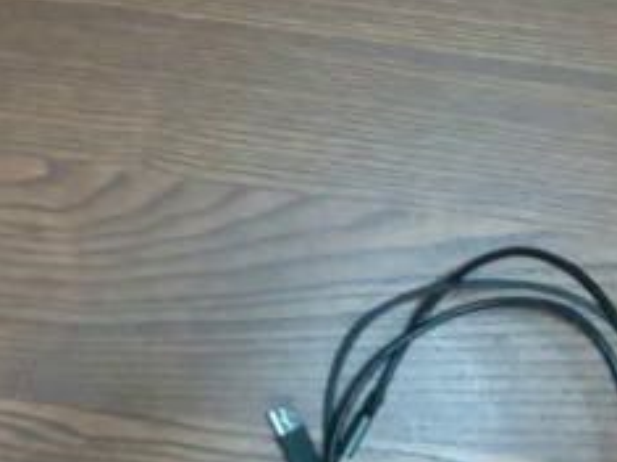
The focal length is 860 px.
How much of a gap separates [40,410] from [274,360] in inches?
4.60

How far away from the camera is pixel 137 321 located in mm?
429

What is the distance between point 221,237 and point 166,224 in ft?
0.095

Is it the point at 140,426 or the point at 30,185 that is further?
the point at 30,185

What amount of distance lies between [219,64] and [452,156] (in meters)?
0.134

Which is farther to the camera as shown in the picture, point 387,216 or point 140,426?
point 387,216

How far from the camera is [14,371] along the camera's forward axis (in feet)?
1.380

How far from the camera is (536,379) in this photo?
0.432 meters

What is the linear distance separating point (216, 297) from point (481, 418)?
0.485ft

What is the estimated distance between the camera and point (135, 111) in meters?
0.457

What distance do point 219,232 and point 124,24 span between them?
12.5cm

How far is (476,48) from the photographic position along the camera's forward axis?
0.475 metres

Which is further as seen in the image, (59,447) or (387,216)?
(387,216)

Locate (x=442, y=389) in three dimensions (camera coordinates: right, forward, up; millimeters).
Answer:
(68, 428, -81)

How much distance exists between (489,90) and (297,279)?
14.9cm

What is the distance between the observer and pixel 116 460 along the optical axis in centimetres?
41.3

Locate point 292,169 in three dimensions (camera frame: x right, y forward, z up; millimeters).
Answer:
(-8, 453, 32)

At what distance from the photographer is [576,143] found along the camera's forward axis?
46.5 centimetres

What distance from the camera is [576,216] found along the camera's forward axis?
454mm

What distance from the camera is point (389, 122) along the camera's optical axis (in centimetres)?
46.2

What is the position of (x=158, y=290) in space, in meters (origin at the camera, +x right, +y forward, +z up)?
(-0.076, 0.434, -0.031)
